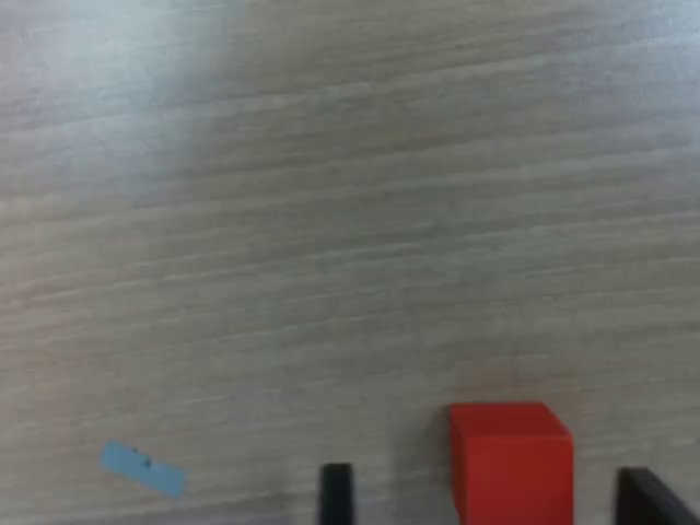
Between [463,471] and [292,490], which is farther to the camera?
[292,490]

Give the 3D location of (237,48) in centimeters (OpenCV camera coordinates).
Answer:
(-2.8, -5.4, 16.8)

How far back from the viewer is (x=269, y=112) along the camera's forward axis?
0.558ft

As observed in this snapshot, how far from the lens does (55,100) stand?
0.170m

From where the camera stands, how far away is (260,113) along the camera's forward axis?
17.0 centimetres

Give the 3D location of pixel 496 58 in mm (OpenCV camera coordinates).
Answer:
(37, -52, 168)

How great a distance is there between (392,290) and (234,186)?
0.049m

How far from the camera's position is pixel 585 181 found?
0.172m

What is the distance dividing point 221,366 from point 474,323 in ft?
0.223

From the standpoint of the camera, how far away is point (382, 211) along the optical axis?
0.173 meters

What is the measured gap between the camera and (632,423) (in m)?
0.179

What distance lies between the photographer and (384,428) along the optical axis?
180mm

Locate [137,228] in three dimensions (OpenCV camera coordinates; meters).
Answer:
(-0.055, -0.009, 0.174)

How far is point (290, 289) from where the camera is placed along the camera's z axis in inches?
6.91

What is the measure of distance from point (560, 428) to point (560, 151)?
69mm

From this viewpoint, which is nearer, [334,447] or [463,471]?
[463,471]

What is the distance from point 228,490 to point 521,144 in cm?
12.0

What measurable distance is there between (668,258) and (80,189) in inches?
6.00

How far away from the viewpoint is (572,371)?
0.178 meters

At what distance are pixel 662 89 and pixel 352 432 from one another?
11.9 cm
